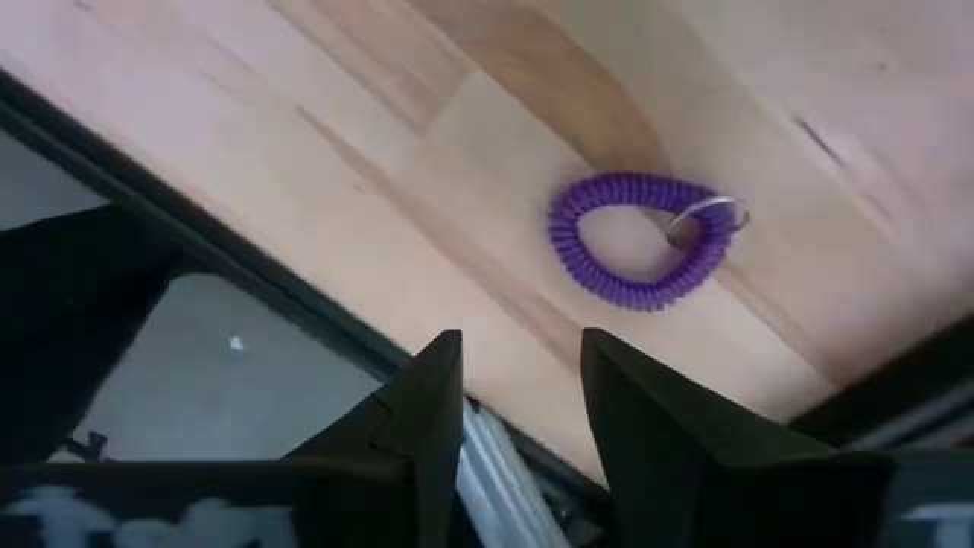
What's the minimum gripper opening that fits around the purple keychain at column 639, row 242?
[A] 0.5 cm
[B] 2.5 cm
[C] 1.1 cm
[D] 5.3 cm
D
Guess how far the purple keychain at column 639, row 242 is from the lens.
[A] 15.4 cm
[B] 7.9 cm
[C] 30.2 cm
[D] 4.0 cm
A
